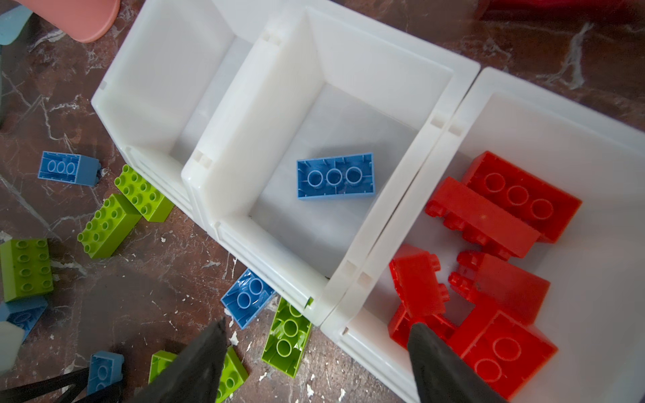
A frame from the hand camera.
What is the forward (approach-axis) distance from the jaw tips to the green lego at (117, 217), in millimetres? 149 mm
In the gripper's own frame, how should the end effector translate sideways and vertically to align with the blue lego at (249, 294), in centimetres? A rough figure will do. left 5 cm / down 7 cm
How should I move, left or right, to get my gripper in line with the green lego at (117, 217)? left
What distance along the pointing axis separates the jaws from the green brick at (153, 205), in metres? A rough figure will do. 0.15 m
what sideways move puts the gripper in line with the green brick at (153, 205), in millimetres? left 163 mm
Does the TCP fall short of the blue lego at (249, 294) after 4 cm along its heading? yes
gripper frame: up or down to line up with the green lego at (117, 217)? down
